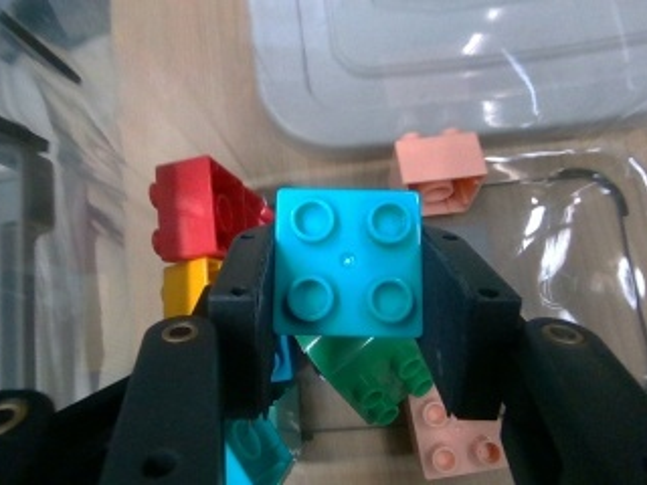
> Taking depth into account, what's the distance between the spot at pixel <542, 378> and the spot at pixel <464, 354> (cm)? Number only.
1.4
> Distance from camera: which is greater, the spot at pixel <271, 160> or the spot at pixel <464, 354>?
spot at pixel <271, 160>
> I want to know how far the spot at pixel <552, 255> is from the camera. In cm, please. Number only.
19.7
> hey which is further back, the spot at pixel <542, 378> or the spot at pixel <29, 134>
spot at pixel <29, 134>
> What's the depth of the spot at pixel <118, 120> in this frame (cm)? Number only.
21.2
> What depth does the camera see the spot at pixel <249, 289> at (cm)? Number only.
7.6
